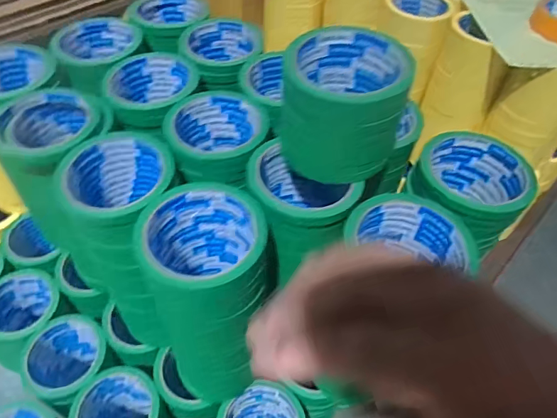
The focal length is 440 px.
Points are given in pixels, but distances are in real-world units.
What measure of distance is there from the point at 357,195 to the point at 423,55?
387 mm

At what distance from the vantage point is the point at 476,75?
1.976 ft

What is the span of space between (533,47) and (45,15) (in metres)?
0.582

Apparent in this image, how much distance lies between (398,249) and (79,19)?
1.389ft

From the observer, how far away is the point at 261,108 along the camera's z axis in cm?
40.1

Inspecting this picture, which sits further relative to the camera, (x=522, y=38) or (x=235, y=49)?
(x=522, y=38)

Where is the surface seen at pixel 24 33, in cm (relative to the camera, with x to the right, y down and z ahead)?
(-27.4, -18.9, 46.6)

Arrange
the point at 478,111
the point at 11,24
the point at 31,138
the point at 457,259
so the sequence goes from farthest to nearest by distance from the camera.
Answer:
the point at 478,111, the point at 11,24, the point at 31,138, the point at 457,259

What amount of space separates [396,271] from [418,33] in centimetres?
53.5

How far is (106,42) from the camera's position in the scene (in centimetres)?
51.0

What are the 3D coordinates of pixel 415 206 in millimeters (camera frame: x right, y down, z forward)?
(107, -2, 344)

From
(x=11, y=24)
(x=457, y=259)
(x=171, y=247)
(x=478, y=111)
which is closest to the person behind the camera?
(x=457, y=259)

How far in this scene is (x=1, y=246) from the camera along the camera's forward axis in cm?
58.3

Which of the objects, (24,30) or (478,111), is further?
(478,111)

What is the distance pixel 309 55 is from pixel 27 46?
0.323 meters

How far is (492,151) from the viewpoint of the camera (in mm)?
387

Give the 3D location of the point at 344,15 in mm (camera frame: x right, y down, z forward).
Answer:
(102, -300, 682)

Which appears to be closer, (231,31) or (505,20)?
(231,31)

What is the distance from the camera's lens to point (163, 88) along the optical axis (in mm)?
485

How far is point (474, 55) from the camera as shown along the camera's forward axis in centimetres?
58.3

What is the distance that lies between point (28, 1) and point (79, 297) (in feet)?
1.125

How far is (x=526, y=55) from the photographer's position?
572mm

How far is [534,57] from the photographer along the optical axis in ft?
1.823
